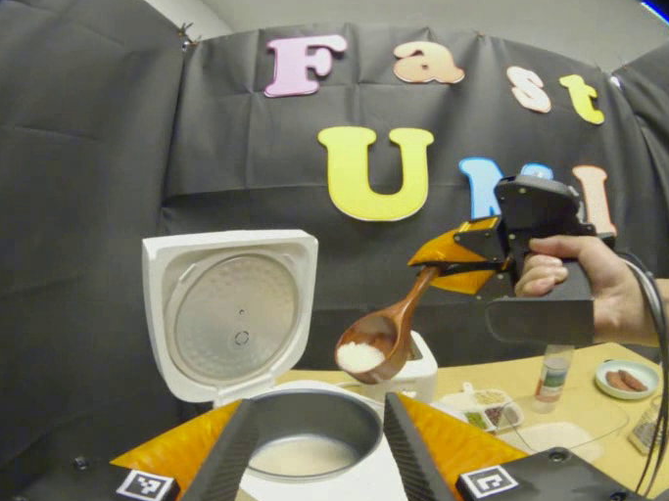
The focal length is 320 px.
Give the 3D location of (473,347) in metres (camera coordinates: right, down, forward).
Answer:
(0.477, 0.366, 0.936)

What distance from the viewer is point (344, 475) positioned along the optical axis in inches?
10.29

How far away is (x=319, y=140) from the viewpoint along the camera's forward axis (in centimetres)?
94.3

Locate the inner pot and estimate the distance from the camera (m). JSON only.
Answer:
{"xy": [312, 423], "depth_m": 0.467}

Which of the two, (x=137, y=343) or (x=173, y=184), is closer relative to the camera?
(x=137, y=343)

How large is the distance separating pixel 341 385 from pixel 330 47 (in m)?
1.298

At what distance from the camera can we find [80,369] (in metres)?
0.523

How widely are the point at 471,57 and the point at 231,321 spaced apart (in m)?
1.295

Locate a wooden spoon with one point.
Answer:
(376, 341)

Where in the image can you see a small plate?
[626,379]

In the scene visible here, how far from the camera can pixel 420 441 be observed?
0.296 feet

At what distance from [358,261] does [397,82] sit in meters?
0.727

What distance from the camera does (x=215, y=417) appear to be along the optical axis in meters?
0.112

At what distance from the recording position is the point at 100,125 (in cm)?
63.1

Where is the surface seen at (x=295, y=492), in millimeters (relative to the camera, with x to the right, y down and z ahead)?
(-36, 292, 234)

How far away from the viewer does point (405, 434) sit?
0.097 meters

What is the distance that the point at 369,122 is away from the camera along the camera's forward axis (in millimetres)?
944

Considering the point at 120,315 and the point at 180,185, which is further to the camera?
the point at 180,185

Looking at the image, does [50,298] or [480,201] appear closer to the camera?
[50,298]

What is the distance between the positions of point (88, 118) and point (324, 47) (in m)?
0.851
